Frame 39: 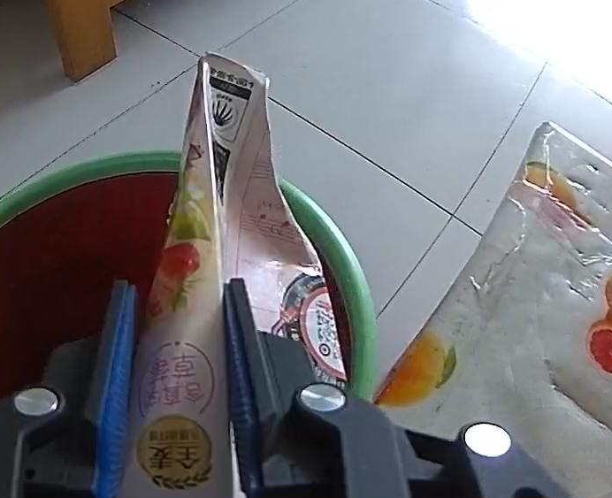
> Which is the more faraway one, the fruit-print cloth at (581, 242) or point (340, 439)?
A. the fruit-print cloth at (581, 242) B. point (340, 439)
A.
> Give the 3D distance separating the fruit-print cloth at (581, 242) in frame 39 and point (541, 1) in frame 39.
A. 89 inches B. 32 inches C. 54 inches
C.
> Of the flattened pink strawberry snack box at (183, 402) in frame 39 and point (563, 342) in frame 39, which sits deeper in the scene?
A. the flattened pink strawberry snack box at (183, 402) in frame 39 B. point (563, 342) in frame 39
B.
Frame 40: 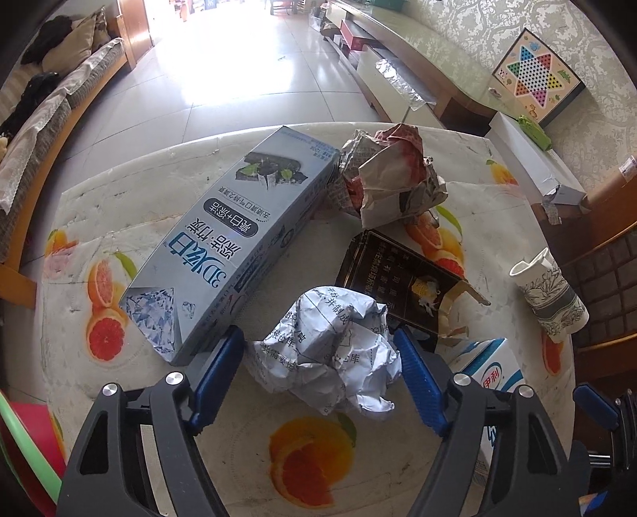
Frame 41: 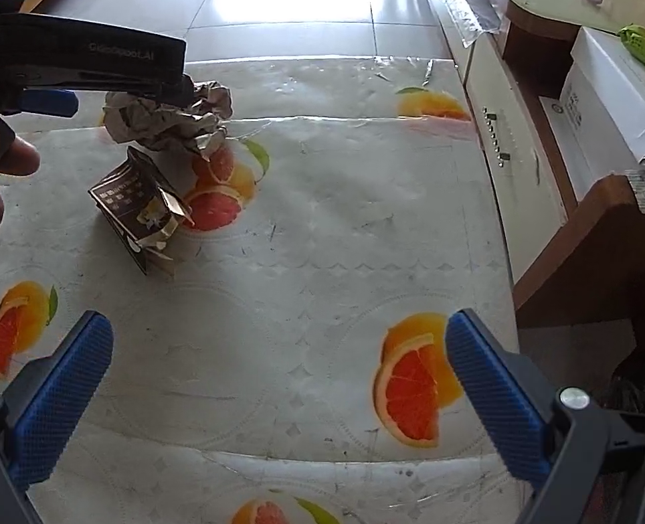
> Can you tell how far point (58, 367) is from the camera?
3 inches.
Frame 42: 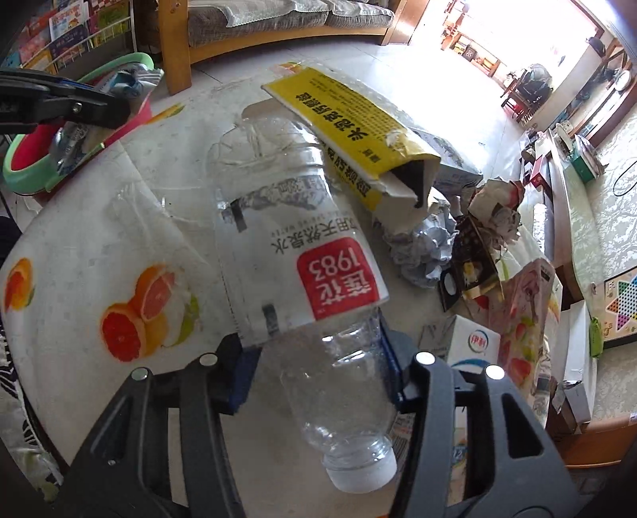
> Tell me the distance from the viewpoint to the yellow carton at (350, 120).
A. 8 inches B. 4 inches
B.
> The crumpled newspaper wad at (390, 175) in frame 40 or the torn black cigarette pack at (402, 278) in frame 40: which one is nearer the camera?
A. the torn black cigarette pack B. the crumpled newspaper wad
B.
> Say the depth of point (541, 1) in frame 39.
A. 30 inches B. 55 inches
B.
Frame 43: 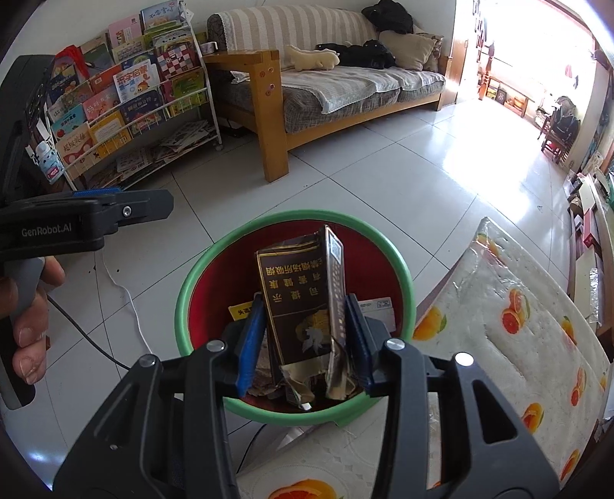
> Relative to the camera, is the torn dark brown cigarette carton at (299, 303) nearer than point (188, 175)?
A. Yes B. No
A.
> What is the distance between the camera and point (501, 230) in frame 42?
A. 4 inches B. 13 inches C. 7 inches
C.
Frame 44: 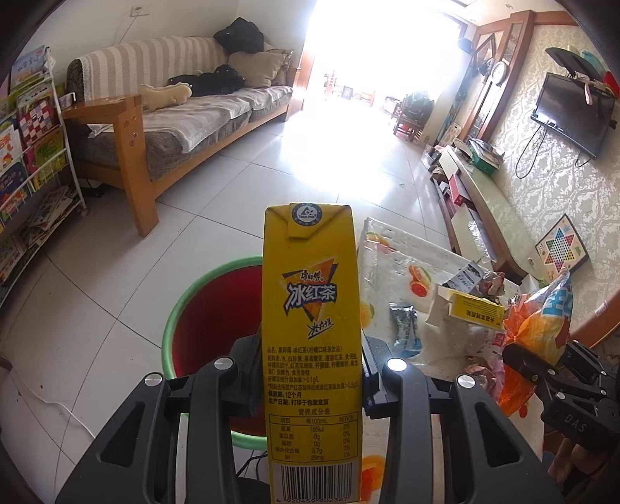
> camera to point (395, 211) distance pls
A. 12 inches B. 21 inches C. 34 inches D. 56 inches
D.
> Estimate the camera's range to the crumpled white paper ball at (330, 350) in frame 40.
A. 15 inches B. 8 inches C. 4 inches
C.
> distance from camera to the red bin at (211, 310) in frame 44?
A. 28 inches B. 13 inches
B.
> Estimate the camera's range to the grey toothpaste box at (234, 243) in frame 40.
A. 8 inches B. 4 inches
B.
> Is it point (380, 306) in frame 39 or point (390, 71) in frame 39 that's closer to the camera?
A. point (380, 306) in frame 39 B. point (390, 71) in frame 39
A.
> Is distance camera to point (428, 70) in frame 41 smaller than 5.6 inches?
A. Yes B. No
B.
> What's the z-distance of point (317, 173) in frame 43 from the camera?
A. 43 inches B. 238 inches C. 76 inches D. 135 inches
A.
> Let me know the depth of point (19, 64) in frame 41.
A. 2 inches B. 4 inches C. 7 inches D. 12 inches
B.
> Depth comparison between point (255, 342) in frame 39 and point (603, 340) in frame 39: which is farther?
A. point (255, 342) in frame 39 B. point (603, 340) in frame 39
B.
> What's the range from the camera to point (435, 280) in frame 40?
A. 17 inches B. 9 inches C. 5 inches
C.
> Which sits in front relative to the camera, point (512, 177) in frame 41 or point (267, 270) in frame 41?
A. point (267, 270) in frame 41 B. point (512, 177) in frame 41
A.
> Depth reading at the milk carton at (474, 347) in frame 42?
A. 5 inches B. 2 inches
A.
